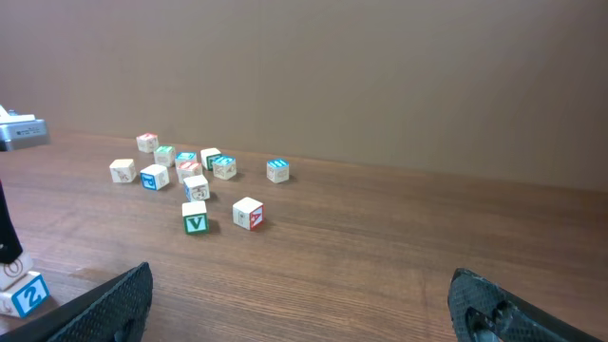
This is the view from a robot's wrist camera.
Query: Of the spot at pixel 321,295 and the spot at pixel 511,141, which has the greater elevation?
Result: the spot at pixel 511,141
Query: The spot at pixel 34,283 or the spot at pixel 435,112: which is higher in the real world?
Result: the spot at pixel 435,112
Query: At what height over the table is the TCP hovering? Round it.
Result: approximately 18 cm
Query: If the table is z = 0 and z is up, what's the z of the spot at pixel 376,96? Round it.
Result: approximately 13 cm
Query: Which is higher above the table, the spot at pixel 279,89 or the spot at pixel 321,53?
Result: the spot at pixel 321,53
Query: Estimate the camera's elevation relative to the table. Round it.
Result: approximately 26 cm
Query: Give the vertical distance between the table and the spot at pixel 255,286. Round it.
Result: approximately 0 cm
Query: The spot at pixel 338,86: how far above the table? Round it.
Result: approximately 14 cm
